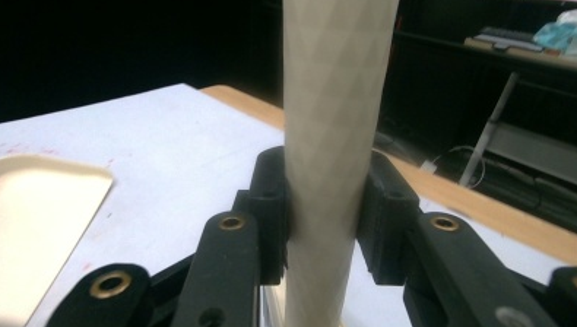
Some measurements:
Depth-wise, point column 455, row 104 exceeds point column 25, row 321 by 1378mm.
